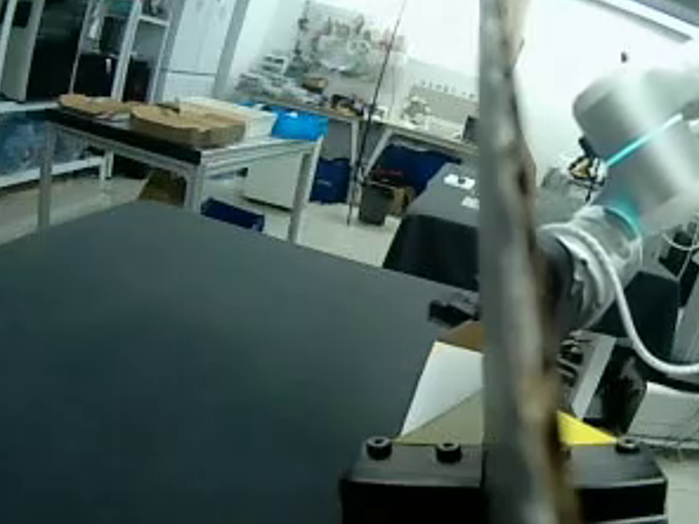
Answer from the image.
Would the spot at pixel (x=412, y=187) be more than 20 feet from the camera in this shot? True or false? False
Pick the nearer of the spot at pixel (x=100, y=31) and the spot at pixel (x=121, y=175). The spot at pixel (x=100, y=31)
Tell me the distance from the viewpoint to the spot at pixel (x=624, y=29). Answer in feet. Round it. 13 feet
Ranking the spot at pixel (x=277, y=218) and the spot at pixel (x=294, y=116) by distance from the camera, which comes out farther? The spot at pixel (x=277, y=218)
Tell me the distance between the camera and the spot at pixel (x=367, y=197). Answer in feet. Round it. 13 feet
